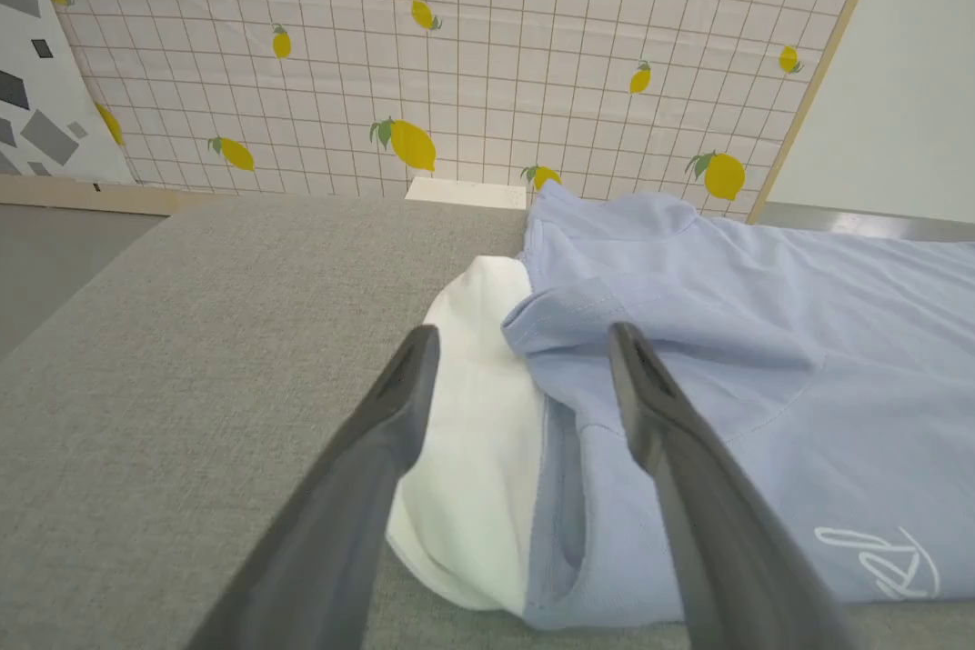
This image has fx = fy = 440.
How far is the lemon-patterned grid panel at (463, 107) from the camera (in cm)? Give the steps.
Real size ≈ 124.5 cm
Opposite edges: (108, 107), (799, 107)
Size in the image = 799 − 108 = 691 px
Depth = focal length × real size / size in the image = 440 × 124.5 / 691 = 79.3 cm
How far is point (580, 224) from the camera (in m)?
0.34
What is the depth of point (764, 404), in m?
0.21
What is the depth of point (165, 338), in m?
0.24
